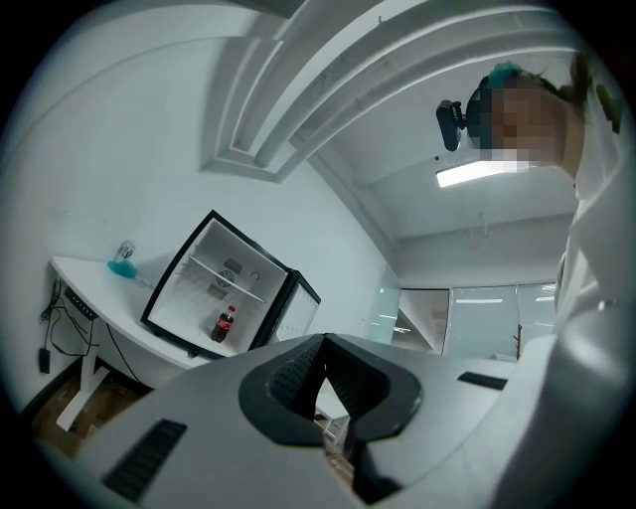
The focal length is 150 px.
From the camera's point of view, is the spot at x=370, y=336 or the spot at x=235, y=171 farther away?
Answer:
The spot at x=370, y=336.
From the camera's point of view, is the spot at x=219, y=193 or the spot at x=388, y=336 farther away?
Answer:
The spot at x=388, y=336.
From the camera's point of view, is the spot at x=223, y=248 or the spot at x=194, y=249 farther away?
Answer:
The spot at x=223, y=248.
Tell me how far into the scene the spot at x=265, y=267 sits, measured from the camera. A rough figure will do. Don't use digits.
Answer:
Seventy-one centimetres.
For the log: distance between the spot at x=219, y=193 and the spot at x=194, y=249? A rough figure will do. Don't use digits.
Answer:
Sixty-eight centimetres.
